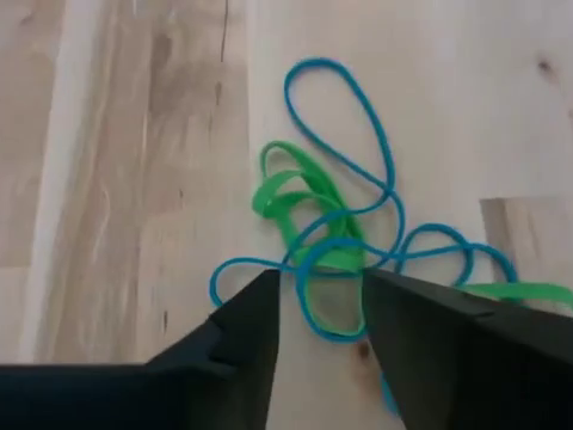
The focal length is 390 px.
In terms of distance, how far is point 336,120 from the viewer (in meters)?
0.16

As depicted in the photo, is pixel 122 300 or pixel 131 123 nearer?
pixel 122 300

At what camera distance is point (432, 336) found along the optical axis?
73mm

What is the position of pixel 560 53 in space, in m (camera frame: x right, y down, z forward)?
(0.119, -0.070, 0.168)

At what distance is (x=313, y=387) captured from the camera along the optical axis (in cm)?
13.4

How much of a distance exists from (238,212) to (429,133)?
0.277ft

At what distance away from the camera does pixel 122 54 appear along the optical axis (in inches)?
6.89

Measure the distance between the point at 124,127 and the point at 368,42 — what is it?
11.3 cm

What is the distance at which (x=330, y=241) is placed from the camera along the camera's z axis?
14.6 centimetres

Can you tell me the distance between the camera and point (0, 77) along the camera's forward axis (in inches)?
6.84

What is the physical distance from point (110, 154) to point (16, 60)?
0.230 feet

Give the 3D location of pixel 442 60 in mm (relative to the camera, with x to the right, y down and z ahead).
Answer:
(68, -67, 169)

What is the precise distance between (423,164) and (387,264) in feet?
0.14

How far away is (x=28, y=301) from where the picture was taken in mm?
145

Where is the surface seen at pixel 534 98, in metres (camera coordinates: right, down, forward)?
(0.104, -0.049, 0.163)

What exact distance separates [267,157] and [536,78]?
0.393 feet

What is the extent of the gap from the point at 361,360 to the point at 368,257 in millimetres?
37

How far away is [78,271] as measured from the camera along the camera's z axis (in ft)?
0.48

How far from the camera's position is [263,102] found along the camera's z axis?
0.17m

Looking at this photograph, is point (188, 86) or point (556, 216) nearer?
point (556, 216)
